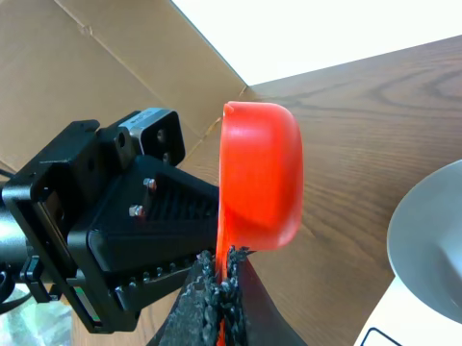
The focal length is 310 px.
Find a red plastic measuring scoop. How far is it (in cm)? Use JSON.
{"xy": [261, 150], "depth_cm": 9.3}
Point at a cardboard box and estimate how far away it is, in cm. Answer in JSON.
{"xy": [68, 61], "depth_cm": 79.9}
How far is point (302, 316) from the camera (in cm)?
31.9
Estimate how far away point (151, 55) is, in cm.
87.9
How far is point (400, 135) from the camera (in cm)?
38.8
